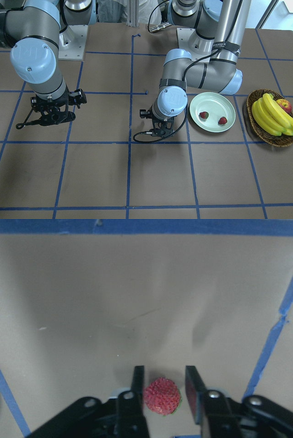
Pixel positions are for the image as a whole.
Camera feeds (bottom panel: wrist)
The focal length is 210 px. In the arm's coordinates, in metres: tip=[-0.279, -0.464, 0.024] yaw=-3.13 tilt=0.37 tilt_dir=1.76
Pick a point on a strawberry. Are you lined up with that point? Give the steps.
Strawberry: at (161, 395)
Spot straight below the gripper: (161, 354)
Gap right in the picture ≈ -0.002 m
Gap up in the picture ≈ -0.022 m
Picture right, in the arm's axes = (cos(yaw), sin(yaw)) = (cos(-3.13), sin(-3.13)) = (-1.000, -0.012)
Picture up, in the arm's axes = (-sin(yaw), cos(yaw)) = (0.012, -1.000)
Move = gap right × picture right + gap up × picture up = -0.002 × (-1.000, -0.012) + (-0.022) × (0.012, -1.000) = (0.002, 0.022) m
New position = tip + move = (-0.279, -0.464) + (0.002, 0.022) = (-0.277, -0.442) m
Distance to move = √(0.002² + 0.022²) = 0.022 m
Lined up (within 0.02 m)? 0.022 ≥ 0.02, so no
